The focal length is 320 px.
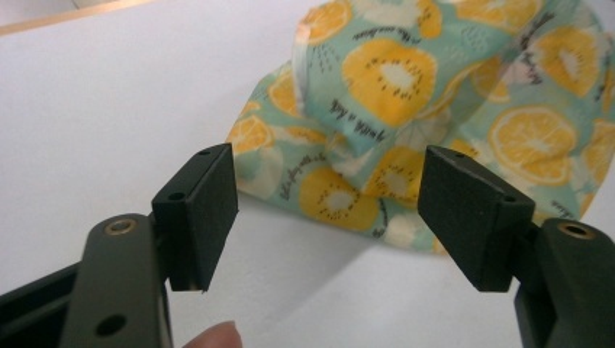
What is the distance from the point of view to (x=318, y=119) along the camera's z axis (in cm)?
14.9

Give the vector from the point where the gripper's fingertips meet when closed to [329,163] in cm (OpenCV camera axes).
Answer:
(0.4, -0.9, 8.2)

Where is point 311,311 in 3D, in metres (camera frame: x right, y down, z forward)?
(0.002, 0.073, 0.168)

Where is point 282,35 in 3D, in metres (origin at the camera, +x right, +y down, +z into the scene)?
(-0.027, -0.146, 0.330)

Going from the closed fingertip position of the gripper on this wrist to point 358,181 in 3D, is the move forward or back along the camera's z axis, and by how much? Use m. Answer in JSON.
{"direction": "forward", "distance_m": 0.073}

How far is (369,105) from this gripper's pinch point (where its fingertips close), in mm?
45

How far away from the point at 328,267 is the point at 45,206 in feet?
0.593

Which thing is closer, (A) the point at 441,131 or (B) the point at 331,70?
(B) the point at 331,70

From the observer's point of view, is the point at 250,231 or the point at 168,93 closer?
the point at 250,231

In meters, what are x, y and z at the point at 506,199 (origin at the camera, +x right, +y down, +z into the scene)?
(0.049, 0.006, 0.076)

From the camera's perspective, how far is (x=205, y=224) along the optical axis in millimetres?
83

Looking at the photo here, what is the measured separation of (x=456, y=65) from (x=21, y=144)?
0.956ft

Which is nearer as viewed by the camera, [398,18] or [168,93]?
[398,18]

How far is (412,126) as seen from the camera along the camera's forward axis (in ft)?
0.608

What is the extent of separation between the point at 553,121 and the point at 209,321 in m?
0.226

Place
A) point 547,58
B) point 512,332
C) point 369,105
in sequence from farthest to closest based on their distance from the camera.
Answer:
1. point 547,58
2. point 512,332
3. point 369,105

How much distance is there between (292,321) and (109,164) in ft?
0.538

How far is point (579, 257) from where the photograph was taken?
61mm

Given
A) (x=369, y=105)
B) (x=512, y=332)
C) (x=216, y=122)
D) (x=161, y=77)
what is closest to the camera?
(x=369, y=105)

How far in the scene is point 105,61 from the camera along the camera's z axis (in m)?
0.287

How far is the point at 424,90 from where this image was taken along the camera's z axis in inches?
5.80

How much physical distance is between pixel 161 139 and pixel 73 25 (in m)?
0.204

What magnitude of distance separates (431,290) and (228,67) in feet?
0.809

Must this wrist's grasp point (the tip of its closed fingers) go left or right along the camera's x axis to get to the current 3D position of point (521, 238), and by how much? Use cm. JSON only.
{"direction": "right", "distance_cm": 4.2}

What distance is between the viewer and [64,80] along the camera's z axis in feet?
0.883

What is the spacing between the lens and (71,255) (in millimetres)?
179

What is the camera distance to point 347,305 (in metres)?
0.171
